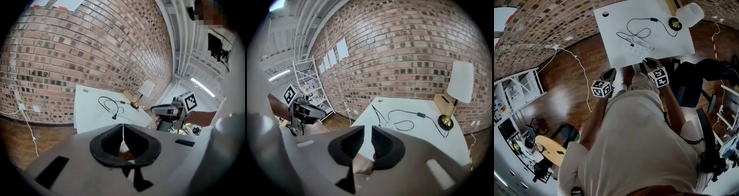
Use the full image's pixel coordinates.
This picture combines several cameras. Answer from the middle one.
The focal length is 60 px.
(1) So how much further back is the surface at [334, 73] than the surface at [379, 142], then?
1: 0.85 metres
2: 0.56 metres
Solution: 1
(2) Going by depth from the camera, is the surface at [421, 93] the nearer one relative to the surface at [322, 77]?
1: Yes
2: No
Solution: 1
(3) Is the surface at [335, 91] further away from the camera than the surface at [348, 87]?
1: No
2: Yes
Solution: 2
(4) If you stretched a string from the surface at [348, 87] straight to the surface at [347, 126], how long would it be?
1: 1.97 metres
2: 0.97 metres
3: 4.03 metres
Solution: 2
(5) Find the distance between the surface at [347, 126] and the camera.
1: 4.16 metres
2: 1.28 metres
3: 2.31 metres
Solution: 2
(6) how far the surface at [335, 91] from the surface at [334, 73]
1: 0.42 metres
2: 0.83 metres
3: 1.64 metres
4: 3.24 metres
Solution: 1
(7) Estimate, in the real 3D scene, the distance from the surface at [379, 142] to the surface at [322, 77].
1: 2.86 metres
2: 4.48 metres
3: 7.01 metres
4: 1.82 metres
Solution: 4
